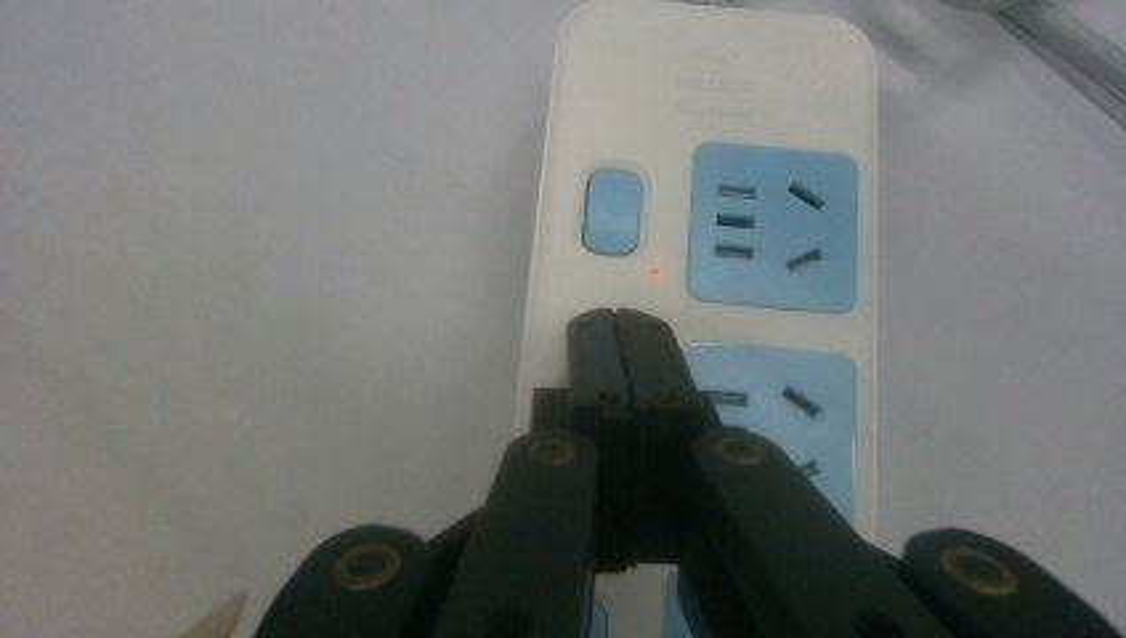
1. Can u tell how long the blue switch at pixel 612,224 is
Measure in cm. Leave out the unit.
1.8
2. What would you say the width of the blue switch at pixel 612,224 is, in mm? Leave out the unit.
11
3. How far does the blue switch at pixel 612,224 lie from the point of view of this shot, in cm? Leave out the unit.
11.8
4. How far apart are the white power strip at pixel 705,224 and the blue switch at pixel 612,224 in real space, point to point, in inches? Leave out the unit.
0.7
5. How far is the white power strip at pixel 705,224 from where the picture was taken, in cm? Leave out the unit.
11.7
